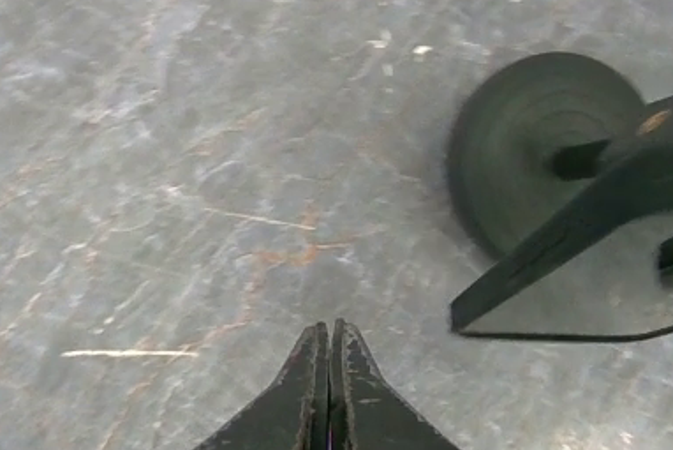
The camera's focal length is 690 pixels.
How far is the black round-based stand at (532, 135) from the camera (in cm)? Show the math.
True size ~ 11.2 cm
Endpoints: (456, 212), (603, 65)
Size in the image = sqrt((603 - 456)**2 + (212 - 65)**2) = 208 px
Distance = focal length * true size / size in the image = 690 * 11.2 / 208 = 37.2 cm
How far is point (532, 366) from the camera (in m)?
0.347
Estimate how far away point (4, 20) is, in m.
0.408
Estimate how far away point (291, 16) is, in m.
0.403
